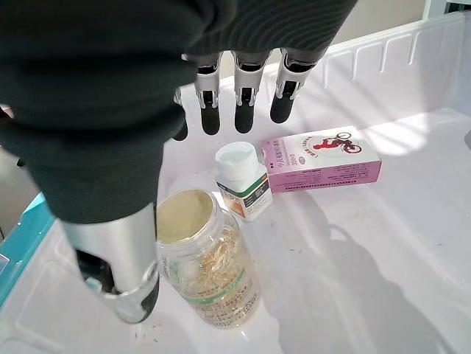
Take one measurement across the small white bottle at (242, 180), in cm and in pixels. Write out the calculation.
True size ≈ 4.9 cm
Edges: (220, 190), (267, 171)
Apparent size = √((267 - 220)² + (190 - 171)²) = 51 px
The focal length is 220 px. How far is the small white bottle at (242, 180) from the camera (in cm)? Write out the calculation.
Depth = focal length · true size / apparent size = 220 · 4.9 / 51 = 21.1 cm
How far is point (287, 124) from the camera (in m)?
0.27
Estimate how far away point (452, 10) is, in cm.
24.6
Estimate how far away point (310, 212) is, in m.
0.21
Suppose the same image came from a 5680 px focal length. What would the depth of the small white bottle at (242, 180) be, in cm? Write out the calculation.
Depth = focal length · true size / apparent size = 5680 · 4.9 / 51 = 545.7 cm
